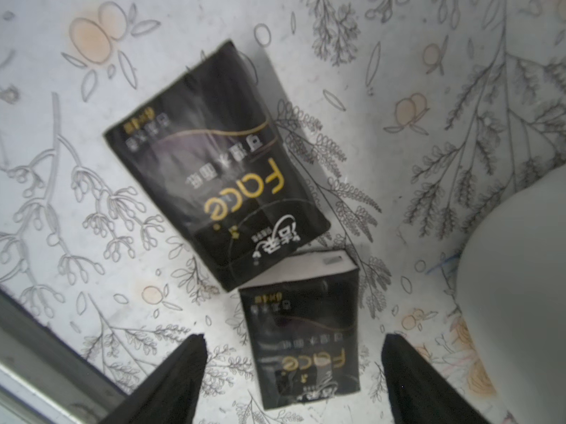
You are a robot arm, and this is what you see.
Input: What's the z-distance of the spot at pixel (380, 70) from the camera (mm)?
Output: 88mm.
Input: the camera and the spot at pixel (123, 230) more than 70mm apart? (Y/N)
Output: Y.
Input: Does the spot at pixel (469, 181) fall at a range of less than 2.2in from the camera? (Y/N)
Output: N.
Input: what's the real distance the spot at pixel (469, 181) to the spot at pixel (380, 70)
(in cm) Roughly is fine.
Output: 6cm.
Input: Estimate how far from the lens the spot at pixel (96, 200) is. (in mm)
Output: 98mm.
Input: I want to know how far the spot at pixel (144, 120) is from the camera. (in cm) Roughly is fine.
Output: 7cm.
